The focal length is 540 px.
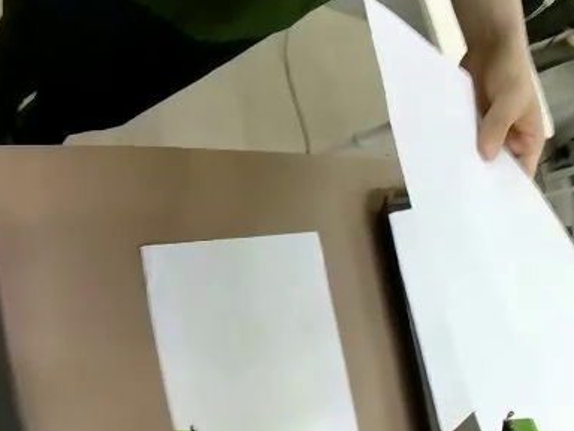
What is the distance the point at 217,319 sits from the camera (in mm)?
457

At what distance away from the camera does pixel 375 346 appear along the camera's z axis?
0.590 metres

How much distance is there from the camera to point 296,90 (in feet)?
6.613

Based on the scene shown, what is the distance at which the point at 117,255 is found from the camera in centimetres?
40.8

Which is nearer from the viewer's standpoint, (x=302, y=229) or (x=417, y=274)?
(x=302, y=229)

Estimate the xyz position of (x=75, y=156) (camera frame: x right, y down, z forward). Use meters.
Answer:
(-0.166, -0.049, 0.403)

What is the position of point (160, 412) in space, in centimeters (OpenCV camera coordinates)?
(-10.1, 15.2, 39.6)

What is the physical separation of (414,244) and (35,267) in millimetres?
472

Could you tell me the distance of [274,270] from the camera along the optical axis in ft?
1.691

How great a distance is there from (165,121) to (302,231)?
1.120 meters

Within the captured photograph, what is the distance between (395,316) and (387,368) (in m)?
0.066

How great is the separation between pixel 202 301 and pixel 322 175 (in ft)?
0.717

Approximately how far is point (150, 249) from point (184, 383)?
0.112 metres

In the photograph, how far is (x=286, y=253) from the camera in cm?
53.1

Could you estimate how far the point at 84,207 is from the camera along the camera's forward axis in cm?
39.9

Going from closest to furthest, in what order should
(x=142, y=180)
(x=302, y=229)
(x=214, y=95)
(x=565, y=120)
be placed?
(x=142, y=180)
(x=302, y=229)
(x=214, y=95)
(x=565, y=120)

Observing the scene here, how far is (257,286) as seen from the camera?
1.630ft

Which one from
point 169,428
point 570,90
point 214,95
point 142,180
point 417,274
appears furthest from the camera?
point 570,90

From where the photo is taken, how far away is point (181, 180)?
46.9 cm

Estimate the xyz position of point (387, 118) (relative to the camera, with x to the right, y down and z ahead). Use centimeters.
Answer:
(45.1, -44.2, 239.8)

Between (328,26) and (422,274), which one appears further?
(328,26)

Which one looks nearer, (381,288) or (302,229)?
(302,229)

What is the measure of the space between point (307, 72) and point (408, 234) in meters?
1.532
